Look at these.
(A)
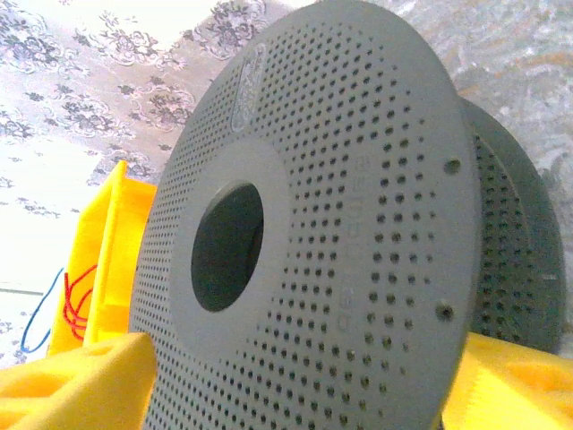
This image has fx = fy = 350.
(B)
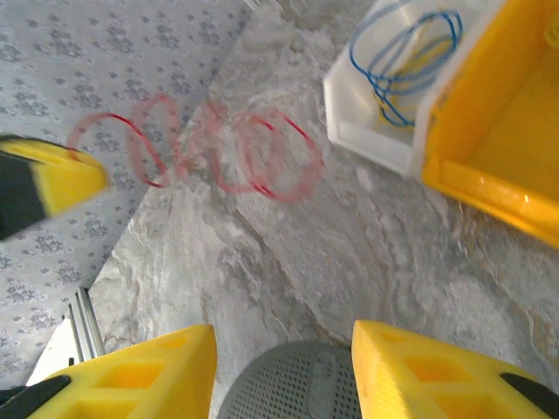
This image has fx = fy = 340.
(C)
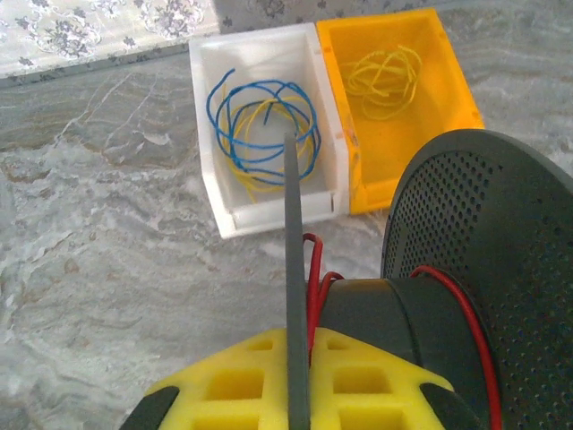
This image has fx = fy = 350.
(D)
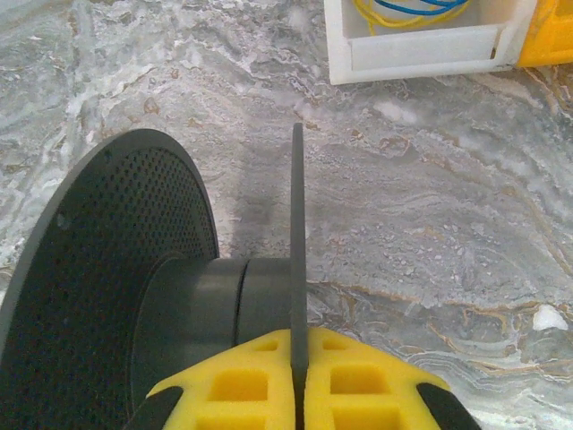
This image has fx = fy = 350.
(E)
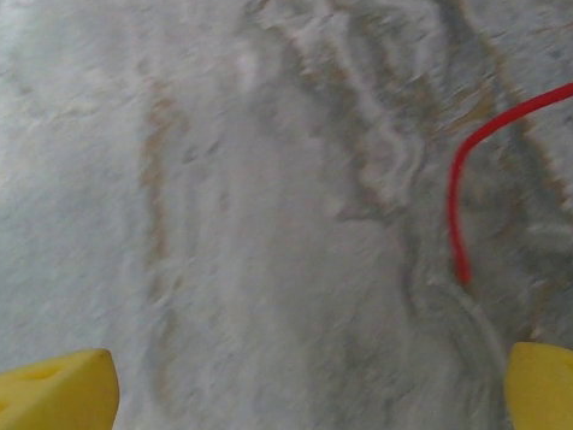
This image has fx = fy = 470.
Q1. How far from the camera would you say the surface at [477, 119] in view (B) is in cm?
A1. 27 cm.

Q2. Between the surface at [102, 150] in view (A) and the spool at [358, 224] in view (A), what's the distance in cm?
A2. Approximately 40 cm.

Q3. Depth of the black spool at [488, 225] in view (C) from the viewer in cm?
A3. Somewhere near 11 cm.

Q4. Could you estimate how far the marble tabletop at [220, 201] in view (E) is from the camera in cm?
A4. Close to 17 cm.

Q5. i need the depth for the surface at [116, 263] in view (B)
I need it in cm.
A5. Depth: 66 cm.

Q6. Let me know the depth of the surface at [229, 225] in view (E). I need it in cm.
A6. Close to 17 cm.

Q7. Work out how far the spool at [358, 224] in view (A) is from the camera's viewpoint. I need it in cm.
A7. I'd say 9 cm.

